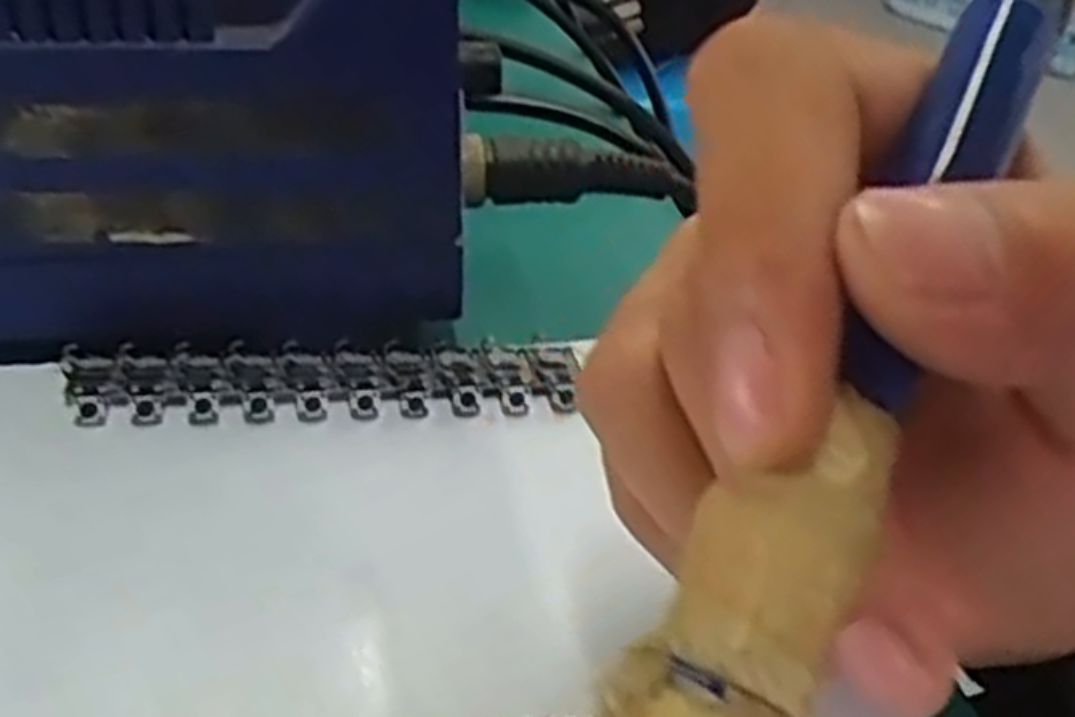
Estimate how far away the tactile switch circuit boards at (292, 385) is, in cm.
27.2
